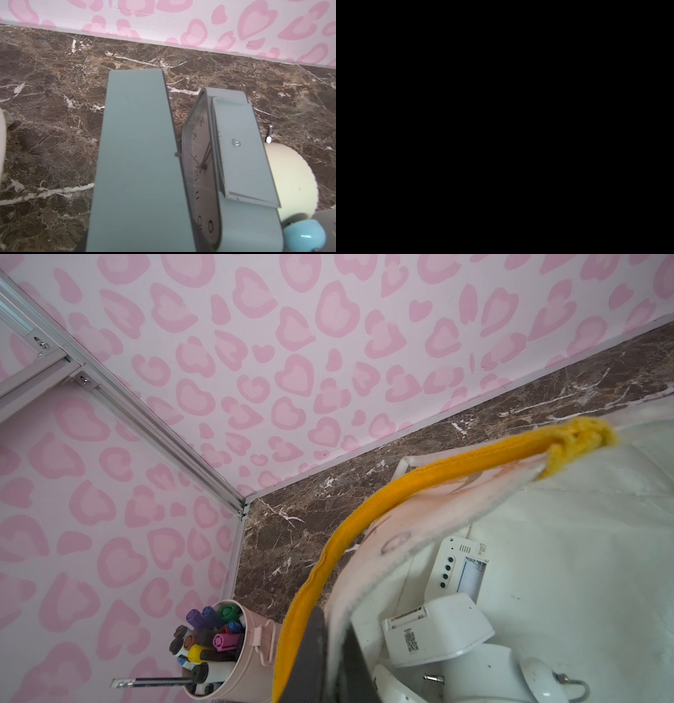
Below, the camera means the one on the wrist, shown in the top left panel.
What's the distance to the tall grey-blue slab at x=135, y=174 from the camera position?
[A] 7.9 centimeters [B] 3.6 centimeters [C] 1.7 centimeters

[A] 7.9 centimeters

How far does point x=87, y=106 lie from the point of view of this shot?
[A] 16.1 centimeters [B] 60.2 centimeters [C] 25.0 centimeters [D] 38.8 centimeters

[C] 25.0 centimeters

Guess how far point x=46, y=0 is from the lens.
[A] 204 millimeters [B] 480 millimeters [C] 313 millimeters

[C] 313 millimeters

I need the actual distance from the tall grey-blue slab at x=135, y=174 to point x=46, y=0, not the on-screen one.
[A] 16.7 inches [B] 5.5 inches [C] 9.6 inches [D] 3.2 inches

[A] 16.7 inches

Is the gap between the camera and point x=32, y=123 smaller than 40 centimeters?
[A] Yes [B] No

[A] Yes

